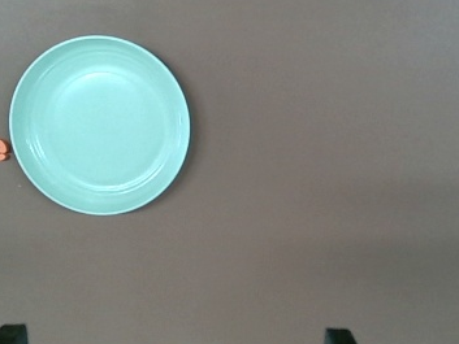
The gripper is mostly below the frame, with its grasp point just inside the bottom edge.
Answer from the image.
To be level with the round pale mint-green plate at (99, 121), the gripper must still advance 41.9 cm.
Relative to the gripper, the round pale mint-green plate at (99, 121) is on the left.
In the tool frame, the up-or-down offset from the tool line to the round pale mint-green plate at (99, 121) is 5.2 cm up.
